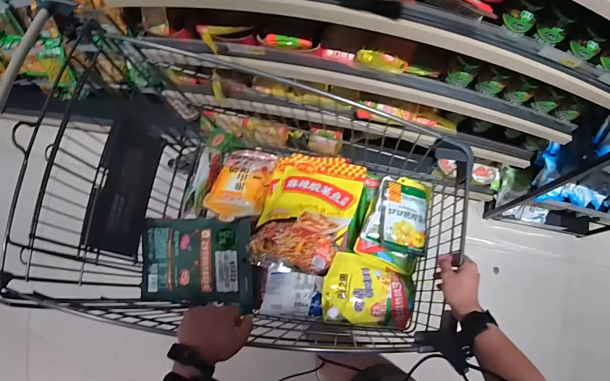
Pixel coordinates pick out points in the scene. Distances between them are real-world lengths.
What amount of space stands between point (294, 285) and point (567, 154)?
829mm

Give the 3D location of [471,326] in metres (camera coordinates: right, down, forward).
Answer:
(0.226, 0.191, 0.441)

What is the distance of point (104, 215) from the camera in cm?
61.9

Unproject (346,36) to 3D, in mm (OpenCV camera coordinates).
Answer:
(79, -333, 736)

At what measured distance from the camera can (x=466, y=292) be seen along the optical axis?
18.79 inches

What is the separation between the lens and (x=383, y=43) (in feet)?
2.38

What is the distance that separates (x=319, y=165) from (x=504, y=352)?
555 mm

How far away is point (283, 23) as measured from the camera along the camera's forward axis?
0.73 meters

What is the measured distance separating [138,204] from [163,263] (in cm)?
13.3

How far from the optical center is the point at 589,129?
72.4 centimetres

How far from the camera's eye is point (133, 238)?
2.272ft

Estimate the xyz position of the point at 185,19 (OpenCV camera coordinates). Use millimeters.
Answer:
(-296, -394, 756)

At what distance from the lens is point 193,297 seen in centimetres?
73.2

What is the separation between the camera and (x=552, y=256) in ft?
3.83

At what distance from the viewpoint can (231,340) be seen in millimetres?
450
